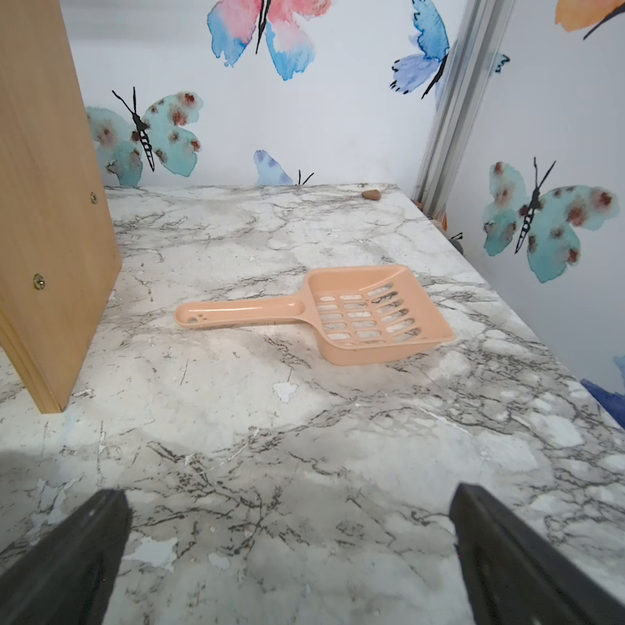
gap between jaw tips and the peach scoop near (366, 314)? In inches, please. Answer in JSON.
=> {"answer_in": 8.0}
